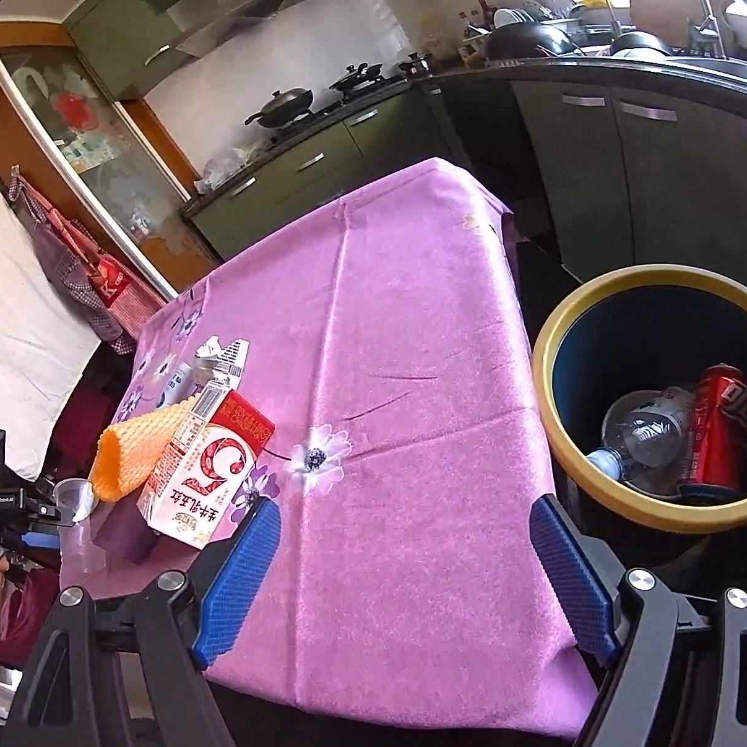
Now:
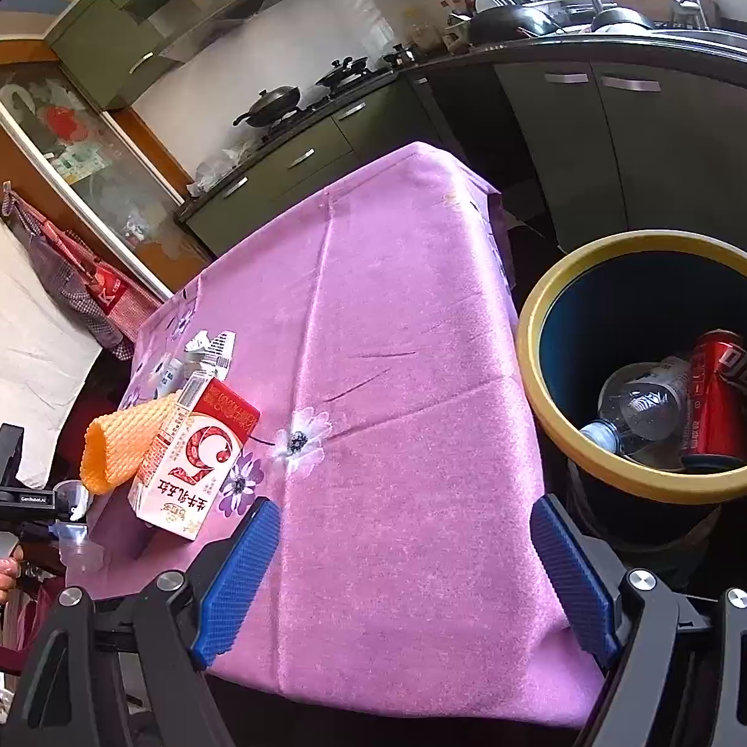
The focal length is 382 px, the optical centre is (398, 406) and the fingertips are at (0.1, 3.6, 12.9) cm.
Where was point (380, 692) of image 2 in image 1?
[400, 705]
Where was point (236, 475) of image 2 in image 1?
[249, 487]
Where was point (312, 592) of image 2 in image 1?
[331, 609]
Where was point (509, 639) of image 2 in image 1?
[526, 656]
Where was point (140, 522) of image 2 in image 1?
[149, 530]
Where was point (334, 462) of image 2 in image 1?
[354, 482]
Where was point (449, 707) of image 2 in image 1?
[466, 719]
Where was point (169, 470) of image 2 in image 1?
[183, 480]
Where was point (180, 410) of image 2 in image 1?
[195, 419]
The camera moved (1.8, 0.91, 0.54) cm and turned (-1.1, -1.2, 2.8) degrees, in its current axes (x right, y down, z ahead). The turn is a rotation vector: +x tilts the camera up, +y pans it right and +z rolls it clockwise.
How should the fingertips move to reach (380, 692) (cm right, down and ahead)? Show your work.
Match in image 1: (400, 705)
Lens distortion: too large to triangulate
Depth by eye ≈ 13.1 cm
Right of the camera ≈ -0.8 cm
Down from the camera ≈ 12.4 cm
Offset = (right, down, depth) - fingertips = (-0.8, 12.4, 13.1) - (0.1, 3.6, 12.9) = (-0.9, 8.8, 0.2) cm
Between the fingers? no
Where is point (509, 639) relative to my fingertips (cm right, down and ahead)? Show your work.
Match in image 1: (526, 656)
Lens distortion: too large to triangulate
Depth by eye ≈ 12.2 cm
Right of the camera ≈ 4.3 cm
Down from the camera ≈ 8.9 cm
Offset = (right, down, depth) - fingertips = (4.3, 8.9, 12.2) - (0.1, 3.6, 12.9) = (4.2, 5.3, -0.7) cm
Between the fingers? no
